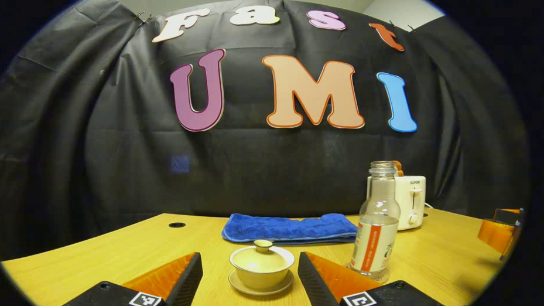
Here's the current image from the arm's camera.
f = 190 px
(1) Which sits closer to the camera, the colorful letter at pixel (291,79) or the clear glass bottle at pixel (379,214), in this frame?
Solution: The clear glass bottle
